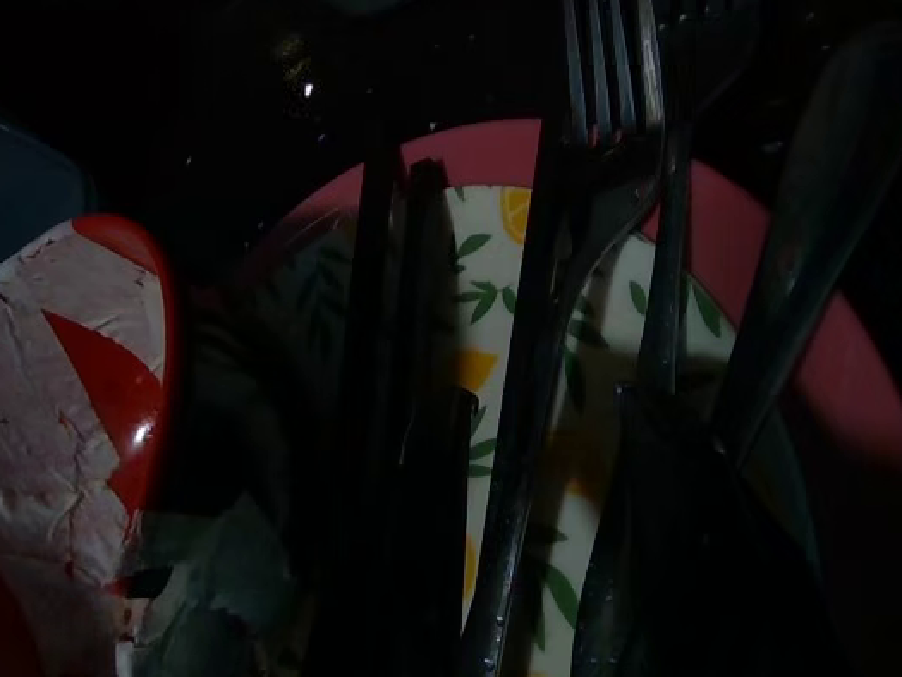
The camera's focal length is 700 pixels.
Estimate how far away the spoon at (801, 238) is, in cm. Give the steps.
Real size ≈ 1.3 cm
Edges: (770, 225), (849, 259)
Apparent size = √((849 - 770)² + (259 - 225)²) = 86 px
Distance from the camera = focal length × real size / apparent size = 700 × 1.3 / 86 = 10.6 cm
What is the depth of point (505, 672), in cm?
12.6
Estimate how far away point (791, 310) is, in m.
0.108
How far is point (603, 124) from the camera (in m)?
0.147
